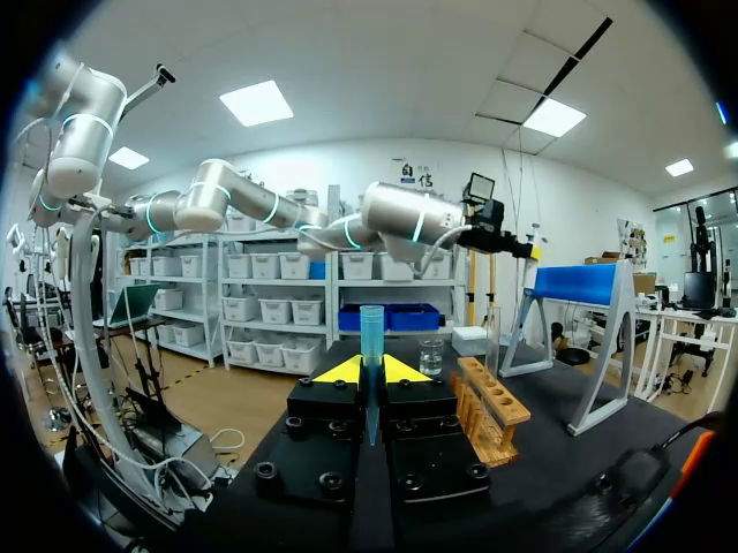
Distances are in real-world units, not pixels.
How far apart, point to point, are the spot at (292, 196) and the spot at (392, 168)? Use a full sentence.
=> The spot at (292, 196) and the spot at (392, 168) sit about 118 cm from each other.
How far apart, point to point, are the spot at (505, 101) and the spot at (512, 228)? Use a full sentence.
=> The spot at (505, 101) and the spot at (512, 228) sit about 146 cm from each other.
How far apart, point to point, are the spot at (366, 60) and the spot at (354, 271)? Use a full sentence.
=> The spot at (366, 60) and the spot at (354, 271) sit about 178 cm from each other.
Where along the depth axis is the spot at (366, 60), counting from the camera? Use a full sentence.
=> Relative to the camera, the spot at (366, 60) sits at a depth of 136 cm.
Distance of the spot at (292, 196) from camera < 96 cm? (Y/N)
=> N
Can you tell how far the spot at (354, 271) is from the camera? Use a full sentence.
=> The picture puts the spot at (354, 271) at a depth of 208 cm.
